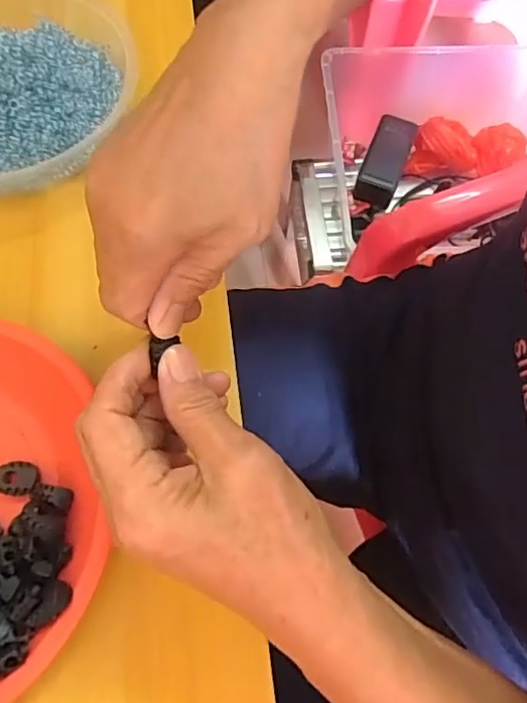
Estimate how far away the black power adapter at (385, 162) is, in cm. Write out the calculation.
Opposite edges: (403, 118), (367, 206)
True span ≈ 13.0 cm
Span in the image = √((403 − 367)² + (206 − 118)²) = 95 px
Focal length ≈ 560 px
Distance = focal length × true span ÷ span in the image = 560 × 13.0 ÷ 95 = 76.6 cm
